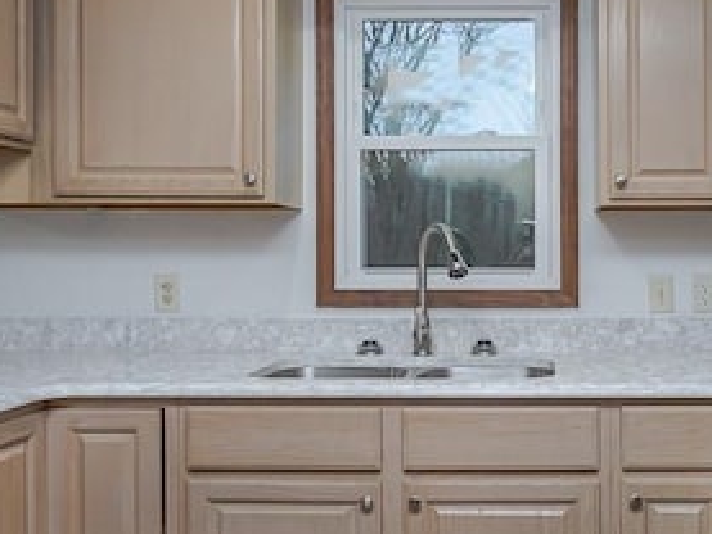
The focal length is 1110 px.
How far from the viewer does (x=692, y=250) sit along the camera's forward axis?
311 cm

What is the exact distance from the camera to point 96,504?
8.52ft

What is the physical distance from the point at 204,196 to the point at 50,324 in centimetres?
68

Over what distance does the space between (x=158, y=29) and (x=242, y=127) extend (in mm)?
333

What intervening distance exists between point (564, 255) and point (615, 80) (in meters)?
0.55

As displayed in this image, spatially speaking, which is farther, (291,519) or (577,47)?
(577,47)

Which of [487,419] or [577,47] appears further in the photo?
[577,47]

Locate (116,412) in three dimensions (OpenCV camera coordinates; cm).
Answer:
(-54, 33, 260)

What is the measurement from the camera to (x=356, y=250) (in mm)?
3279

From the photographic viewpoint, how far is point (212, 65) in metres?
2.96

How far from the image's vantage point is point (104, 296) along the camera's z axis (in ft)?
10.9

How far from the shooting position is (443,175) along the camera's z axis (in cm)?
328

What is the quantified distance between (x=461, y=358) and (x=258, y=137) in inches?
32.6

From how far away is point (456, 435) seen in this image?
250 cm

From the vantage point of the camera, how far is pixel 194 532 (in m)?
2.58

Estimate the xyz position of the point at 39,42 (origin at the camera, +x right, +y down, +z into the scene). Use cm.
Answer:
(-82, -58, 305)

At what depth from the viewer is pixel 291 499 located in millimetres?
2552

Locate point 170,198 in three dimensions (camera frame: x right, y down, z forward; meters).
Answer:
(-0.48, -0.18, 2.99)

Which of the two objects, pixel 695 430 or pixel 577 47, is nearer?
pixel 695 430

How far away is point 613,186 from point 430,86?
71cm

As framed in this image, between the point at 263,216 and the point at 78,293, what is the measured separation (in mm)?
580
